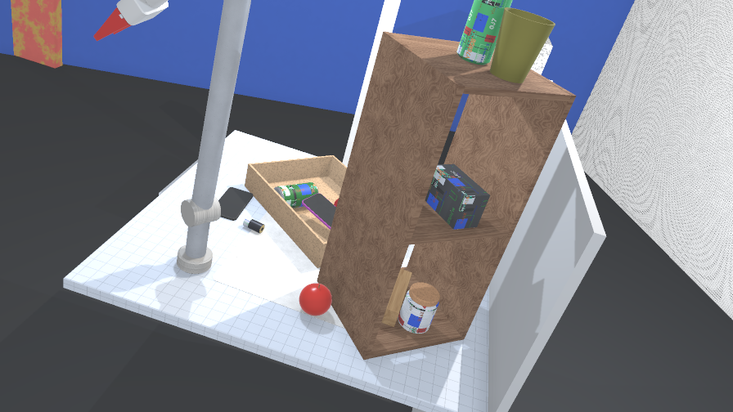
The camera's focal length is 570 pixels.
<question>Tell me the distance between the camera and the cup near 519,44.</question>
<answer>0.96 m</answer>
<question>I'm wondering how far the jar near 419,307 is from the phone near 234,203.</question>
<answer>0.62 m</answer>
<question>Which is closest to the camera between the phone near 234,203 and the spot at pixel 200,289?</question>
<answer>the spot at pixel 200,289</answer>
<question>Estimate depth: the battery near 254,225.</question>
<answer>1.47 m</answer>
